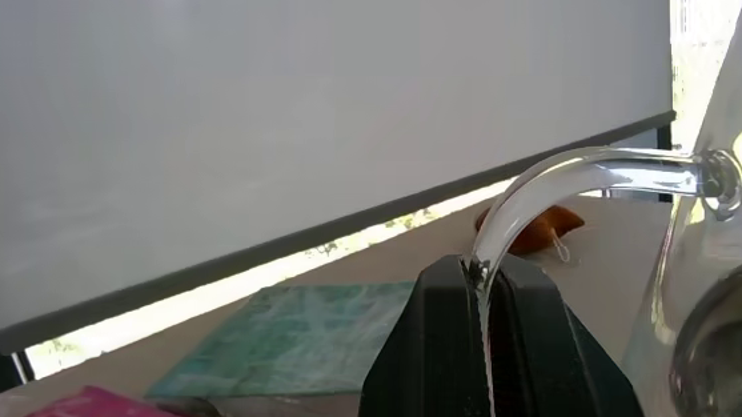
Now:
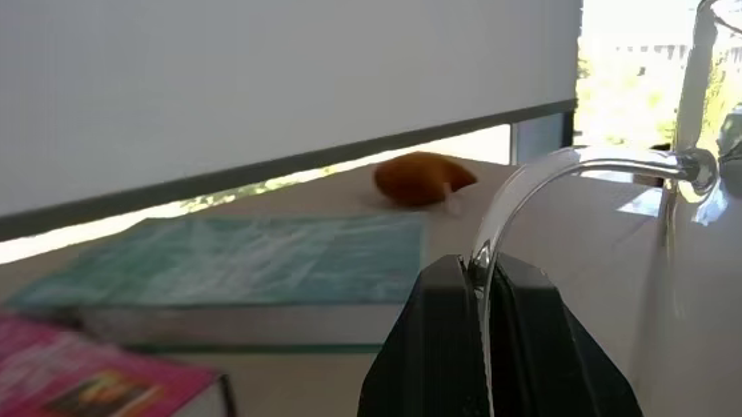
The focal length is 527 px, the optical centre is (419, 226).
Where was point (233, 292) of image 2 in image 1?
[356, 376]
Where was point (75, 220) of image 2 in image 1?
[195, 288]
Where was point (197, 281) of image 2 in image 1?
[319, 364]
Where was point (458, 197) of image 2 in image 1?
[566, 243]
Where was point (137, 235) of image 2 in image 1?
[256, 310]
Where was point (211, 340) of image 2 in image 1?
out of view
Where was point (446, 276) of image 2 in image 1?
on the gripper
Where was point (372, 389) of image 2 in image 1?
on the gripper
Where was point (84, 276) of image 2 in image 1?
[213, 361]
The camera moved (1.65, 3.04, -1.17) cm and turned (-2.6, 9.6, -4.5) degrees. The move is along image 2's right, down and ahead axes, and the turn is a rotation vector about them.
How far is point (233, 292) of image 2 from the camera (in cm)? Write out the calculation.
Match in image 1: (356, 376)
Lens distortion: small
Without the rotation = (356, 376) rotated by (2.6, -9.6, 4.5) degrees = (254, 346)
Disparity in y = 346 − 292 = 54 px
Pixels from centre = 346 − 226 = 120 px
Depth = (focal length × move down − pixels from centre × move ahead) / disparity = (527 × 3.04 − 120 × (-1.17)) / 54 = (1602.08 − (-140.4)) / 54 = 1742.48 / 54 = 32.3 cm
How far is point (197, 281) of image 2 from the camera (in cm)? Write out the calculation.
Match in image 1: (319, 364)
Lens distortion: small
Without the rotation = (319, 364) rotated by (2.6, -9.6, 4.5) degrees = (215, 333)
Disparity in y = 333 − 281 = 52 px
Pixels from centre = 333 − 226 = 107 px
Depth = (focal length × move down − pixels from centre × move ahead) / disparity = (527 × 3.04 − 107 × (-1.17)) / 52 = (1602.08 − (-125.19)) / 52 = 1727.27 / 52 = 33.2 cm
